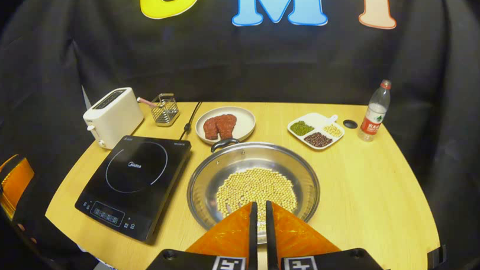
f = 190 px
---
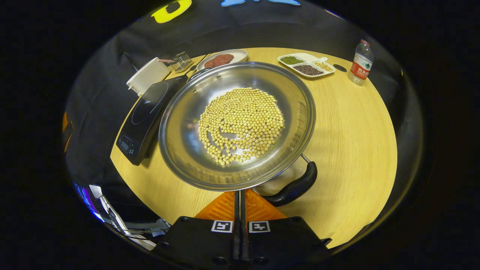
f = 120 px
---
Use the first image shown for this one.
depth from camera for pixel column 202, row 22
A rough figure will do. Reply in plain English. 590 millimeters.
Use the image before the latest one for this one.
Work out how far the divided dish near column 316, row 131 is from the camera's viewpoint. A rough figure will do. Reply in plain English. It's about 566 millimeters away.
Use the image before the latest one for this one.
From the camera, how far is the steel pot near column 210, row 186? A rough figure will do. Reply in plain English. 432 millimeters, roughly.
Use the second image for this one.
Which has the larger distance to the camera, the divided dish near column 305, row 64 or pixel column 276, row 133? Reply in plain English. My answer is the divided dish near column 305, row 64.
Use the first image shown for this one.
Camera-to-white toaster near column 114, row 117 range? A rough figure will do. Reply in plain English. Estimated at 562 millimeters.
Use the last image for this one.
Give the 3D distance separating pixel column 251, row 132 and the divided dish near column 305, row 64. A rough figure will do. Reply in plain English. I'd say 311 millimeters.
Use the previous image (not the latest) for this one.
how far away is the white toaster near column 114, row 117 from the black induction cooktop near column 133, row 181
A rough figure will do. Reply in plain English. Just about 305 millimeters.
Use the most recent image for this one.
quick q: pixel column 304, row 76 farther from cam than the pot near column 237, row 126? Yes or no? yes
